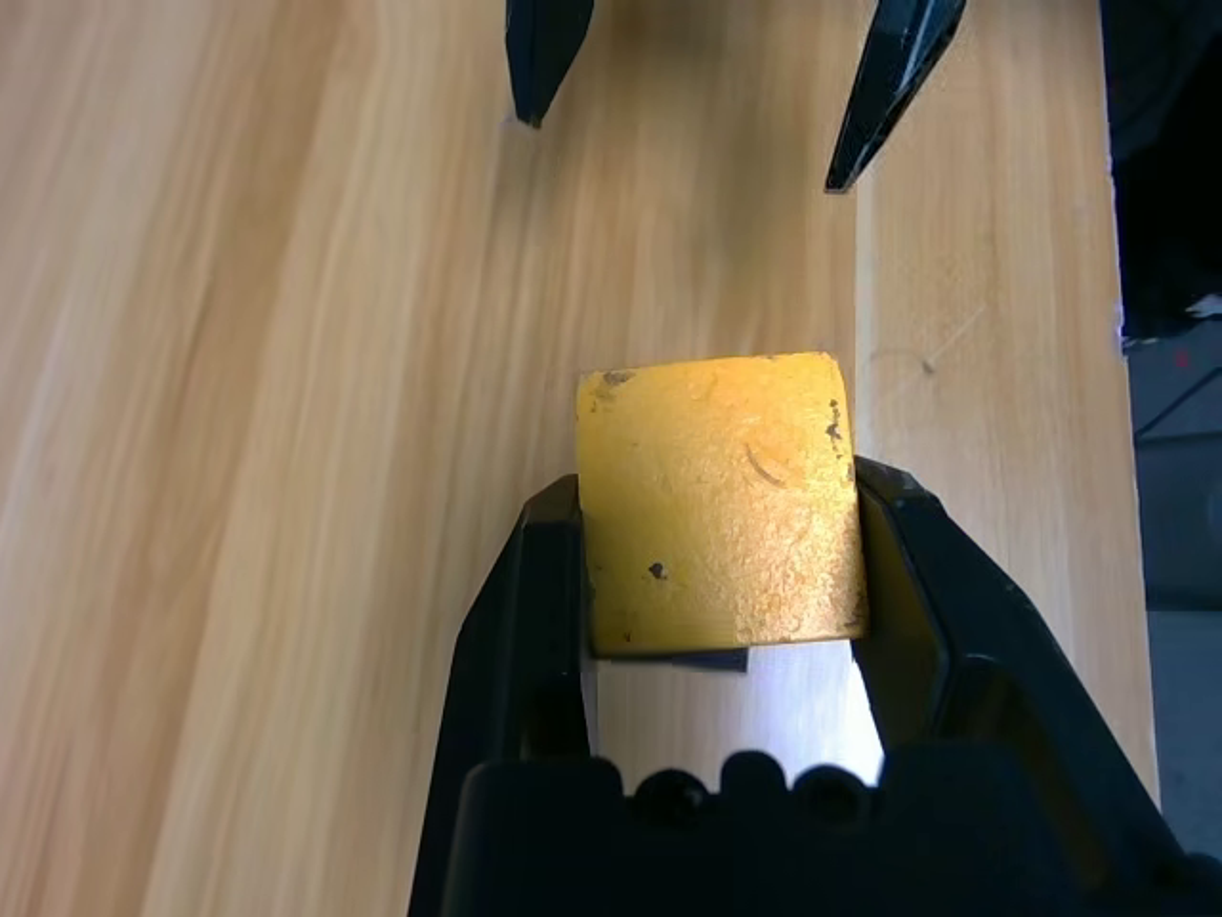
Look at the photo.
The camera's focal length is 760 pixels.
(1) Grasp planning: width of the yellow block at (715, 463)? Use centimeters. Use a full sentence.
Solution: Edge to edge, the yellow block at (715, 463) spans 3.9 centimeters.
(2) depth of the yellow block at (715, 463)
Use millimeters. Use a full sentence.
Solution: The yellow block at (715, 463) appears at a camera distance of 109 millimeters.
